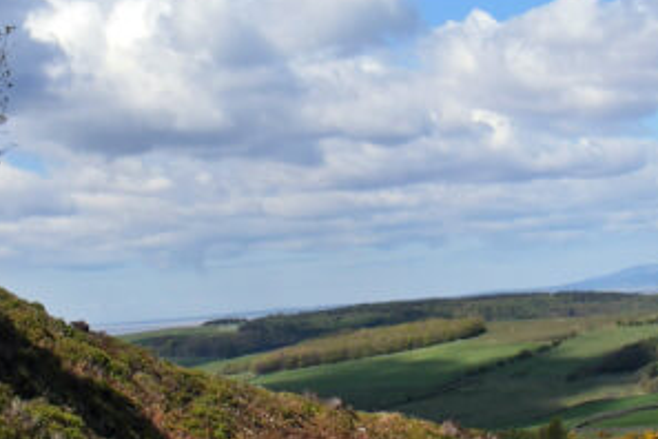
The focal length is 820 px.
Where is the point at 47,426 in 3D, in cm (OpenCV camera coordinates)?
(-583, 429, 1648)

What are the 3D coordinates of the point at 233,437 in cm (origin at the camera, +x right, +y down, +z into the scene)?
(-291, 660, 2448)

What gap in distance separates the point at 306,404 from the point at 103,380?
926 cm

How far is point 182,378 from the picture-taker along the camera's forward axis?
1154 inches

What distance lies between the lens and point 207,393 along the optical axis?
28150 millimetres

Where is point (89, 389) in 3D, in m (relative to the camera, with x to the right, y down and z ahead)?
(-6.78, 4.80, 22.66)

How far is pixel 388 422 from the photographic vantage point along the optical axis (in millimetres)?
31163

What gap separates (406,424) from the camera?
3134 cm

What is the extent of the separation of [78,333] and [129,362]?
8.91ft

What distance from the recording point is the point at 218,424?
2511cm

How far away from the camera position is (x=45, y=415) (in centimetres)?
1720

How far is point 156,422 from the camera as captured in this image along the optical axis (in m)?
23.3

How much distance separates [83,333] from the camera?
30.2 metres

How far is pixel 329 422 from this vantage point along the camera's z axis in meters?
29.6
